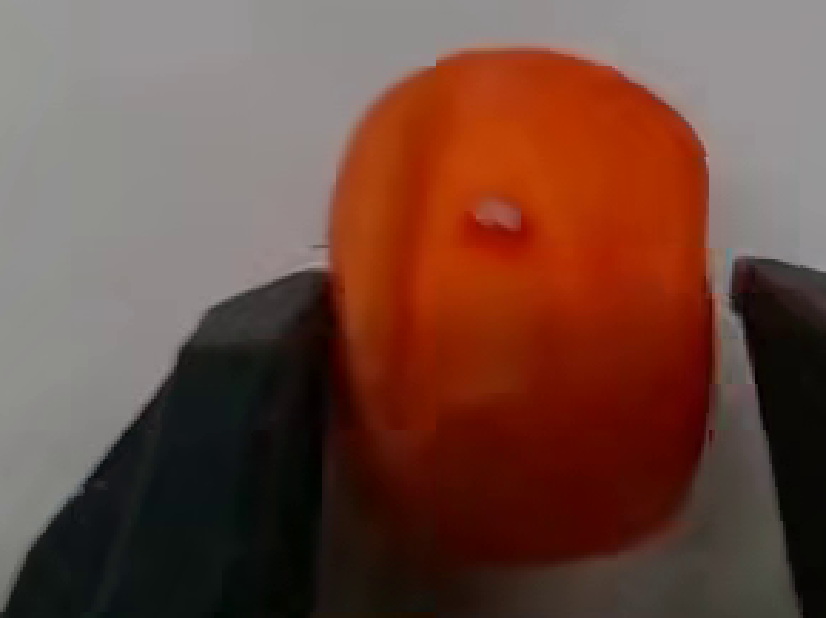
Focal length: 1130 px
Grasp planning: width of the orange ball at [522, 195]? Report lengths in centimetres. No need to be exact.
3
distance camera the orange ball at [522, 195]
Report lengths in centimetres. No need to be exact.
9
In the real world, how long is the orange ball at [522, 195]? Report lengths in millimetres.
44
